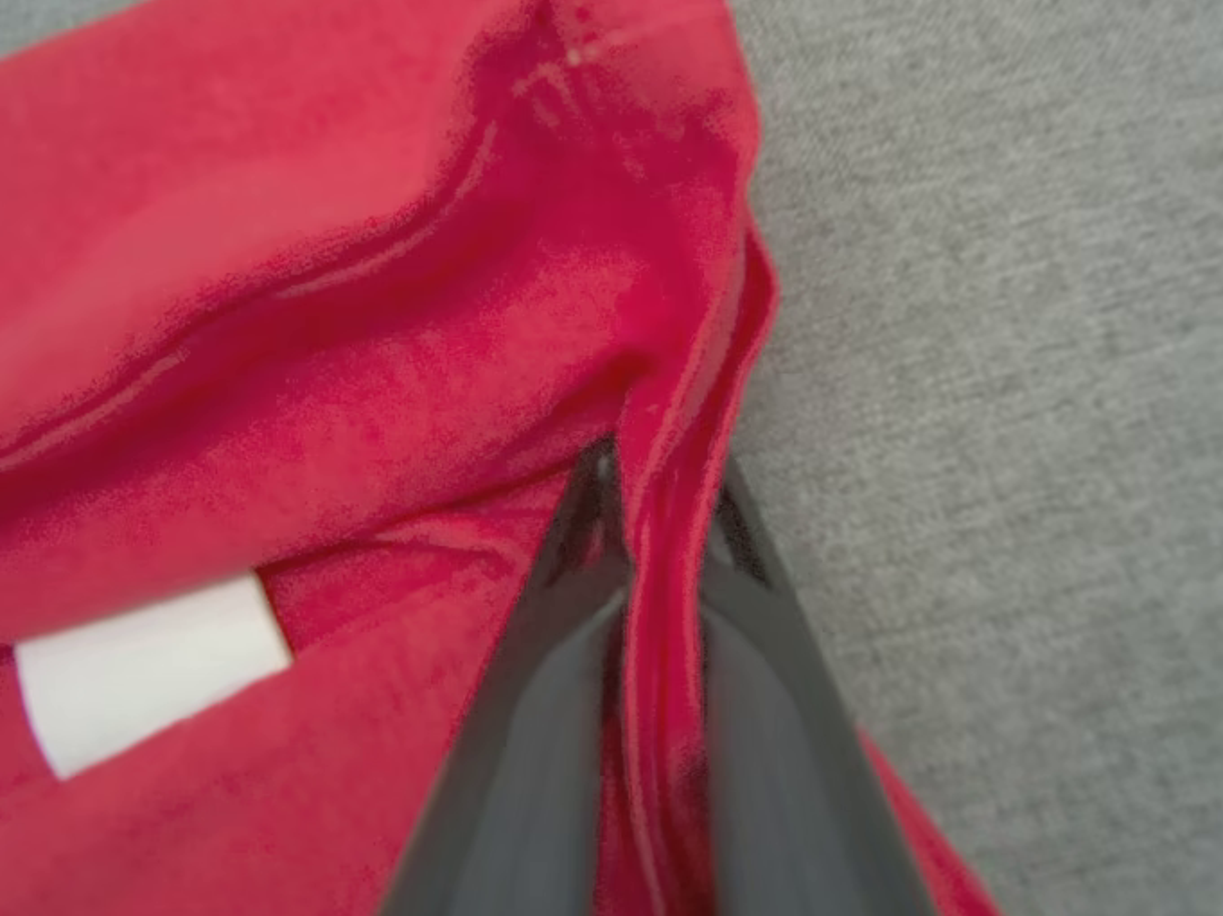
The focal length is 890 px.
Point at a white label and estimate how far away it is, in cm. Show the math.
Pixel: (151, 667)
Opposite edges: (27, 717), (271, 611)
Size in the image = √((271 − 27)² + (717 − 611)²) = 266 px
True size ≈ 2.9 cm
Distance from the camera = focal length × true size / size in the image = 890 × 2.9 / 266 = 9.7 cm
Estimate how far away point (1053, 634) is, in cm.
8.4
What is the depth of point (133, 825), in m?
0.087
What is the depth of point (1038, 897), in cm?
7.8
